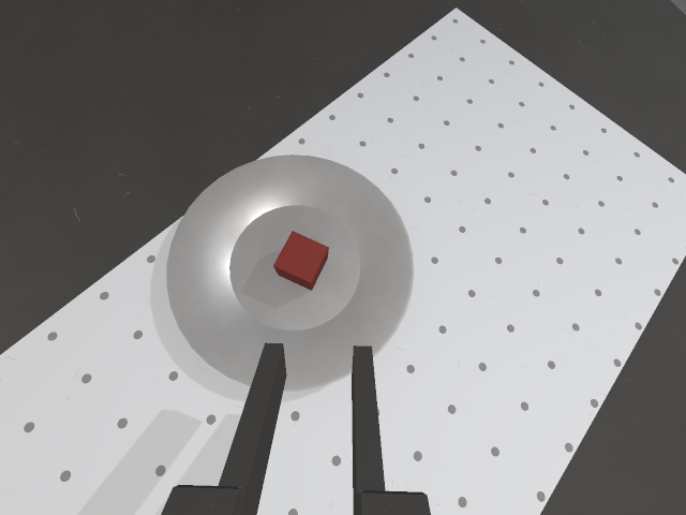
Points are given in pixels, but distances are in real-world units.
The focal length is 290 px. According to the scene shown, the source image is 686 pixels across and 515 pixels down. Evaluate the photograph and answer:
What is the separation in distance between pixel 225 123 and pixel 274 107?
0.150 feet

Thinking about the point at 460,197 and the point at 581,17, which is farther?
the point at 581,17

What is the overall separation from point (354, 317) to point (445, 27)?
12.49 inches

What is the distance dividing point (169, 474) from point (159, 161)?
0.22 meters

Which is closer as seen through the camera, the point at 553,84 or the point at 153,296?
the point at 153,296

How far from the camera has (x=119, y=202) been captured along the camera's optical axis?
224 mm

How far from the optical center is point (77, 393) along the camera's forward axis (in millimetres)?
183

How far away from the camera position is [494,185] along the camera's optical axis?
255 mm

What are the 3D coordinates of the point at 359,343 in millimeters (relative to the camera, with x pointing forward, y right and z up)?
(193, 11, -57)

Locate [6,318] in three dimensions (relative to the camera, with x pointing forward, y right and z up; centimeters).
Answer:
(19.4, -22.4, -4.0)

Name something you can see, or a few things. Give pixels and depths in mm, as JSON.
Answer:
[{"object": "cube", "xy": [301, 260], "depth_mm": 188}, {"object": "plate", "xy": [270, 307], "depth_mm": 204}]

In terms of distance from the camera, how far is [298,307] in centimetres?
20.6

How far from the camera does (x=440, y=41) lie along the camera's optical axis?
300mm

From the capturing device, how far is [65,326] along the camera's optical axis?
0.19 m

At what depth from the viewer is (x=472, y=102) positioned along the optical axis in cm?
28.0

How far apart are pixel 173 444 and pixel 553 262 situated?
304mm

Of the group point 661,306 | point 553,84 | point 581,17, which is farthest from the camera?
point 581,17

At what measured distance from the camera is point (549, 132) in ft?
0.91
